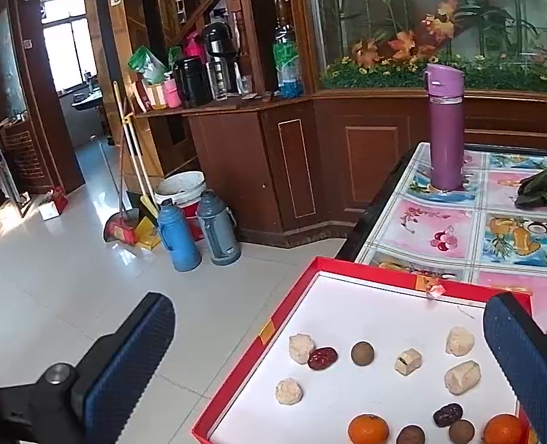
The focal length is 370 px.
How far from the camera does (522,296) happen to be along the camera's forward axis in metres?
0.328

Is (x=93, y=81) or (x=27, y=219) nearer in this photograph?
(x=27, y=219)

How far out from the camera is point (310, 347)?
34.3 centimetres

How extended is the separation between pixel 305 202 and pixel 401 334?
4.623 ft

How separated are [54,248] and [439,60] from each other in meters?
2.632

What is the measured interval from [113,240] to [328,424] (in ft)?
7.398

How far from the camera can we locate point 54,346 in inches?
57.89

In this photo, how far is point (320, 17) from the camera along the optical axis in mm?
1374

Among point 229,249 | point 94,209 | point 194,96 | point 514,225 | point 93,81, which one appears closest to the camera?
point 514,225

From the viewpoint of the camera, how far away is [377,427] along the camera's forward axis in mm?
250

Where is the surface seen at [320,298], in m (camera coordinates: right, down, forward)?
(0.053, 0.090, 0.422)

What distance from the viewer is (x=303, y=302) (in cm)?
42.0

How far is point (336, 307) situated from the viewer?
0.407m

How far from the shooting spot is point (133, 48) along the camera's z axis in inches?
69.35

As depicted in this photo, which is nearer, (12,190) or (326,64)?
(326,64)

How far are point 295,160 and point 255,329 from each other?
758 mm

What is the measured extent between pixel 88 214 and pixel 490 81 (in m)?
2.855

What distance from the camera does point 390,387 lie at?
0.995 feet

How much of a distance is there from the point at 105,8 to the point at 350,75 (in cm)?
148.0

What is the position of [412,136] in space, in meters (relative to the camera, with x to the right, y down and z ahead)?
(0.556, -0.344, 1.376)

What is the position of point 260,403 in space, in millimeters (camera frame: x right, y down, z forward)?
(-17, 170, 315)

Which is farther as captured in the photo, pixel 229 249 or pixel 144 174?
pixel 144 174

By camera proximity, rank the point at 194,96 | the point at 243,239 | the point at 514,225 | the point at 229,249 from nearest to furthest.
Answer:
the point at 514,225, the point at 194,96, the point at 229,249, the point at 243,239
